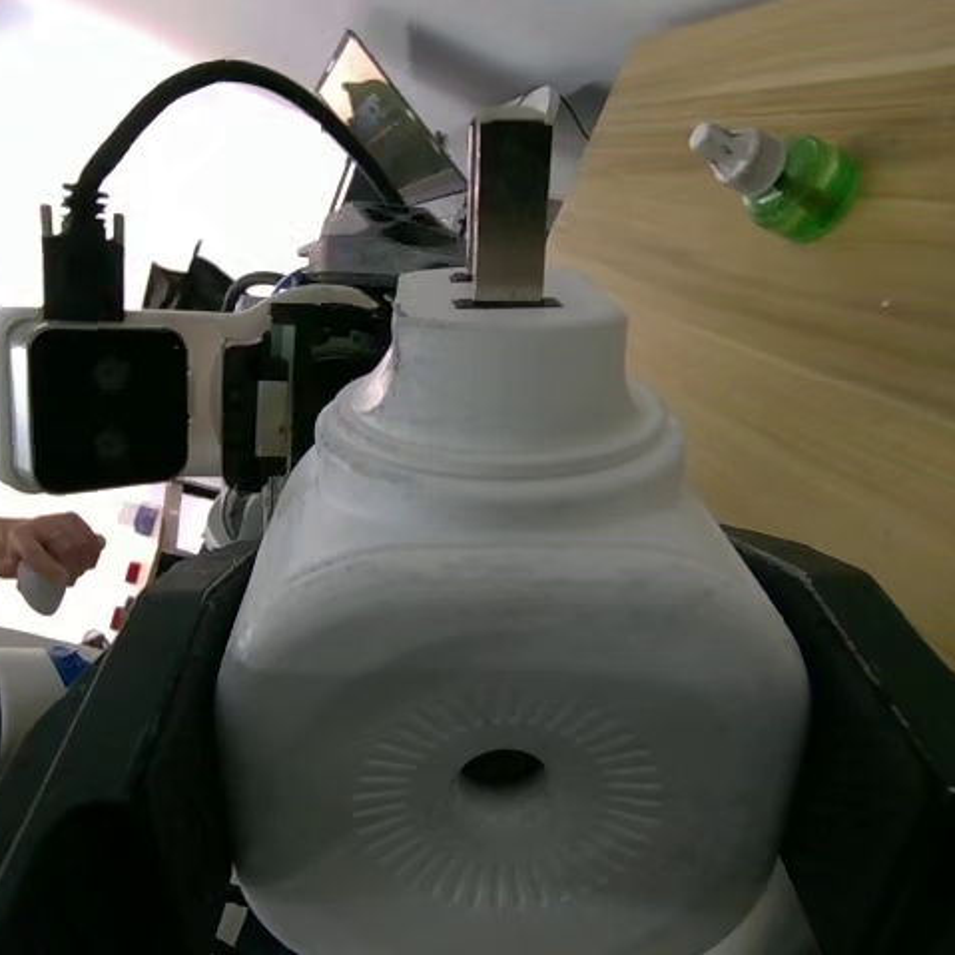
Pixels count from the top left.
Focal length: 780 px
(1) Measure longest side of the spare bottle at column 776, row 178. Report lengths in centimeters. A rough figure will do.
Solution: 8 cm.
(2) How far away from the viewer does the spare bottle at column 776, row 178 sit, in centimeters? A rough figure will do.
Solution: 37 cm.
